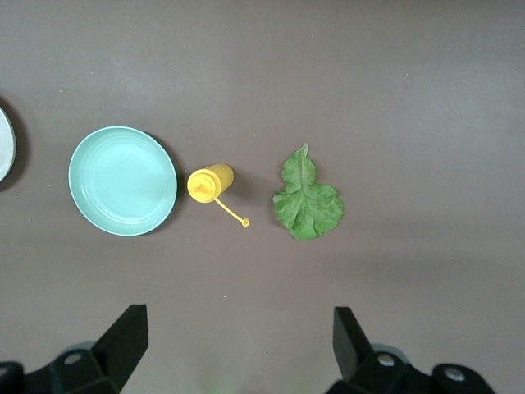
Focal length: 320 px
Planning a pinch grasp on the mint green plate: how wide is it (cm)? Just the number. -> 19.6
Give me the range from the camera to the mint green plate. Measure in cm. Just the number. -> 58.4
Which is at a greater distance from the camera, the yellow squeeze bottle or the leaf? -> leaf
